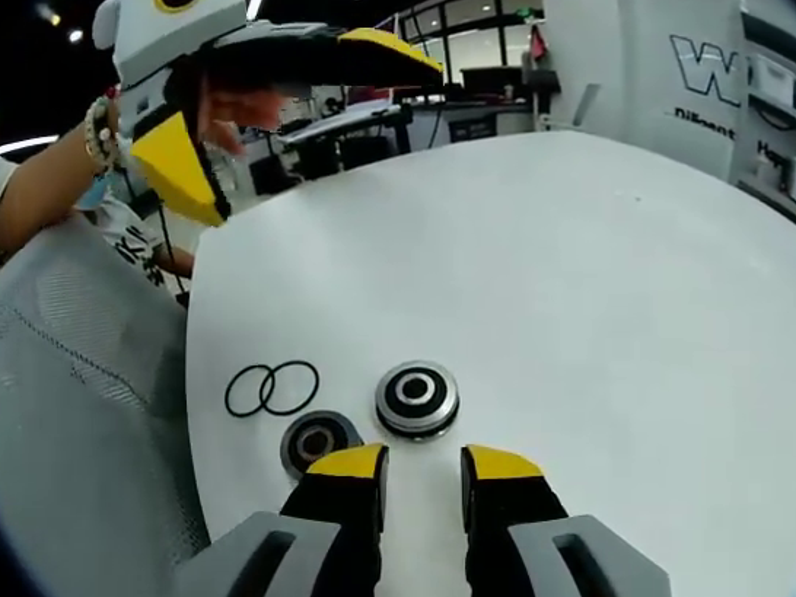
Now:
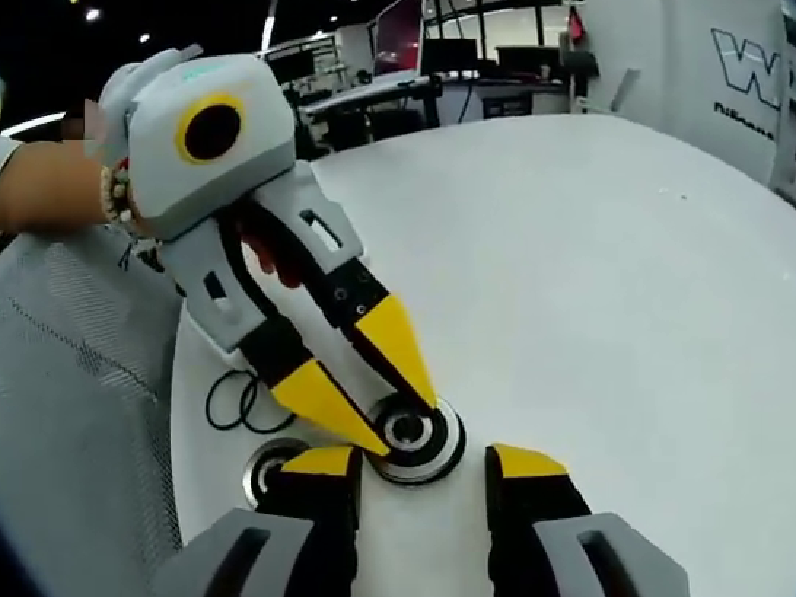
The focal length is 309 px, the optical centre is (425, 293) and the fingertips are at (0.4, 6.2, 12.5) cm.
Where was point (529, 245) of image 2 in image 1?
[501, 249]
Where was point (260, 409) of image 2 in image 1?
[279, 395]
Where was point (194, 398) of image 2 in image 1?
[213, 394]
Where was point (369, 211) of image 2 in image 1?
[350, 233]
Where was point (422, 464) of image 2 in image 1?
[427, 416]
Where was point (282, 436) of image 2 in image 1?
[305, 412]
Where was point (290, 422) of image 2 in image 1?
[310, 400]
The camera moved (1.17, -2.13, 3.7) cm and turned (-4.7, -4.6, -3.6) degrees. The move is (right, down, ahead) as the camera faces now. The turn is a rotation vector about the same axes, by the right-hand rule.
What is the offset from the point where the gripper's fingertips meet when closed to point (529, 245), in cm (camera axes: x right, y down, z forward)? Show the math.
Match in image 1: (501, 249)
Lens distortion: too large to triangulate
Estimated depth ≈ 23.8 cm
Right of the camera ≈ 8.5 cm
Down from the camera ≈ -3.9 cm
From the fingertips = (right, down, depth) − fingertips = (8.5, -3.9, 23.8) − (0.4, 6.2, 12.5) = (8.1, -10.1, 11.3) cm
Between the fingers? no
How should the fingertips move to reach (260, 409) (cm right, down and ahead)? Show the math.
Match in image 1: (279, 395)
Lens distortion: too large to triangulate
Estimated depth ≈ 14.9 cm
Right of the camera ≈ -9.4 cm
Down from the camera ≈ 6.6 cm
From the fingertips = (right, down, depth) − fingertips = (-9.4, 6.6, 14.9) − (0.4, 6.2, 12.5) = (-9.8, 0.4, 2.4) cm
Between the fingers? no
